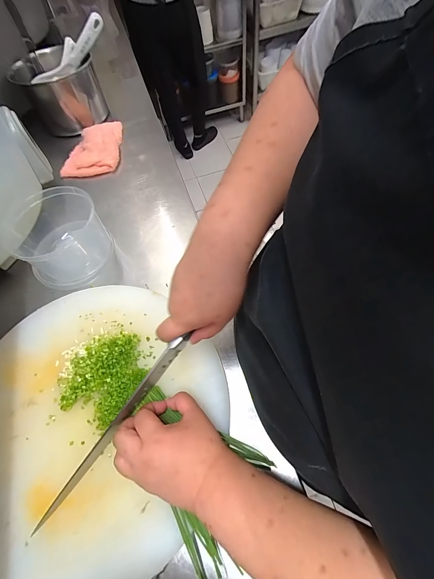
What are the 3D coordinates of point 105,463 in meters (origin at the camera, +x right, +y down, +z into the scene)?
(-0.131, 0.205, 0.316)

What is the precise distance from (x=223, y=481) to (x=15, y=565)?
24.8cm

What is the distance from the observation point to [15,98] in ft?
1.982

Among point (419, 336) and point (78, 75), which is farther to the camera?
point (78, 75)

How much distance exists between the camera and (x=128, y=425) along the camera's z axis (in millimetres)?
300

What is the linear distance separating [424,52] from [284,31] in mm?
2289

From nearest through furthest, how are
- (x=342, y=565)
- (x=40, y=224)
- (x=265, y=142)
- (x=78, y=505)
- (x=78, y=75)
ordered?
(x=342, y=565) < (x=265, y=142) < (x=78, y=505) < (x=40, y=224) < (x=78, y=75)

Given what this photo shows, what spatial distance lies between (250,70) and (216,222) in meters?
2.193

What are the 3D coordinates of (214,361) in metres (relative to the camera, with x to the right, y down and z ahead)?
(-0.004, 0.099, 0.375)

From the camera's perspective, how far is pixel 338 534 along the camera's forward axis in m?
0.219

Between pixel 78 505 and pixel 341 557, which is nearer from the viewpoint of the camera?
pixel 341 557

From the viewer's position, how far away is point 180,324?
0.913 feet

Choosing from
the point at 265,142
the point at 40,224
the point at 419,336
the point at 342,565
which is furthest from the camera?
the point at 40,224

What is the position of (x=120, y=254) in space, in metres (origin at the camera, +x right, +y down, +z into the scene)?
(-0.180, -0.064, 0.508)

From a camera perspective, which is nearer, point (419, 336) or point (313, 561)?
point (419, 336)

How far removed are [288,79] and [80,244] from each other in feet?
1.346

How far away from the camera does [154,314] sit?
1.351 ft

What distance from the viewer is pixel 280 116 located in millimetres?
265

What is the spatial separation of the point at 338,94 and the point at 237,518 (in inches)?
13.22

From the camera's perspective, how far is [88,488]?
0.309m

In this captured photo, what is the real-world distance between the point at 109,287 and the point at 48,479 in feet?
0.864

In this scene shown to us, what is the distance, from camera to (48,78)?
0.670 metres

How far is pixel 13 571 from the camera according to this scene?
0.280 metres
